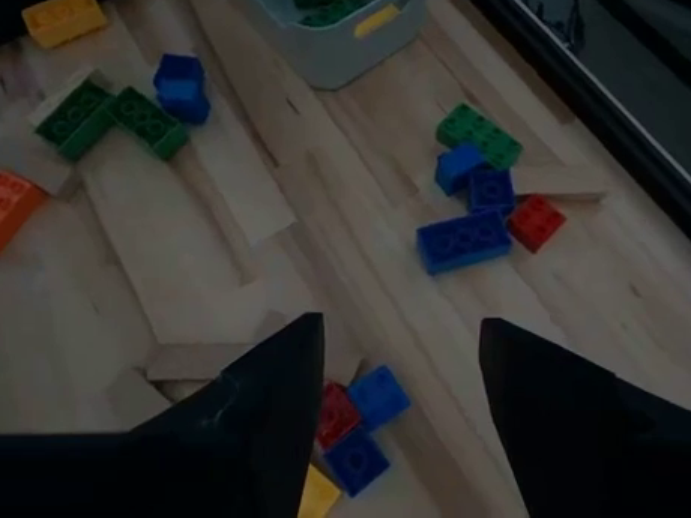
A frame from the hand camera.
TCP delta to the grey bin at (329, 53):
36 mm to the left, 66 mm up, 325 mm forward
distance from fingertips to the orange block at (12, 197):
397 mm
